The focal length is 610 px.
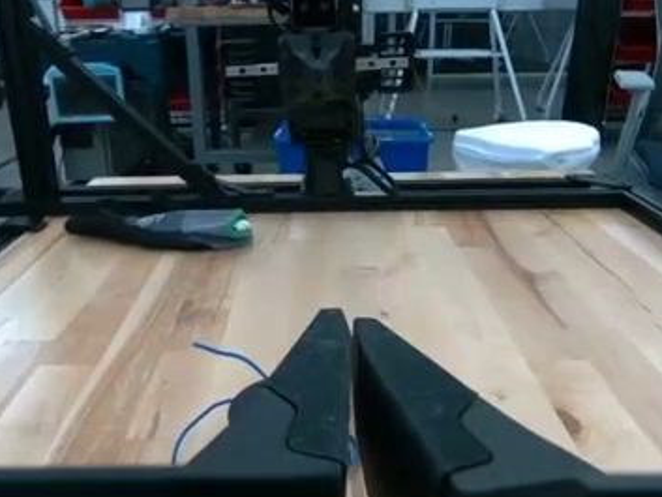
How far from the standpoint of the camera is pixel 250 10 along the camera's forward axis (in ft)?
7.930

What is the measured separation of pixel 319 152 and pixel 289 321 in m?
0.300

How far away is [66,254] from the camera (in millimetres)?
634

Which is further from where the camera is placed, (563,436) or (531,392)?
(531,392)

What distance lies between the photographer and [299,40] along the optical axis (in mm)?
550

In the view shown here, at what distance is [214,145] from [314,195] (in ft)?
7.433

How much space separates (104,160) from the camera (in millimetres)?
2694

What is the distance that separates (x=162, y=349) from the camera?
45.6 cm

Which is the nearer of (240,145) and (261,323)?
(261,323)

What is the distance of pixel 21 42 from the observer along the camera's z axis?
669 millimetres

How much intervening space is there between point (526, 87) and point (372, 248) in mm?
5029

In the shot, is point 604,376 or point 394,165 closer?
point 604,376

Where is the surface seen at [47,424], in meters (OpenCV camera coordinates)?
(-0.178, 0.111, 0.371)

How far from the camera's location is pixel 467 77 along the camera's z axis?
17.278ft

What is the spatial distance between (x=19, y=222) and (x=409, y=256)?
46.4cm

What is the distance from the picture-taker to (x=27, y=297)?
1.755 ft

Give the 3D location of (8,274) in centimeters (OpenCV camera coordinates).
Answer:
(-32.1, 2.6, 58.3)

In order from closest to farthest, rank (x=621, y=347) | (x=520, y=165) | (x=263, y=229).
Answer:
(x=621, y=347)
(x=263, y=229)
(x=520, y=165)

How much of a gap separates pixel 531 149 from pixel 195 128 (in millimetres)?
1455

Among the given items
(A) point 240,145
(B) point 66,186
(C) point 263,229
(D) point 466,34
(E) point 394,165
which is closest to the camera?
(C) point 263,229

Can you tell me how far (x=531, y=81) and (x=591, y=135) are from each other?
11.761 ft

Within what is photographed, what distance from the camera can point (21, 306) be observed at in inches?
20.45

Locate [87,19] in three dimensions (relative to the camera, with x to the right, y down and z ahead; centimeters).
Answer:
(-103.9, -97.4, 249.3)
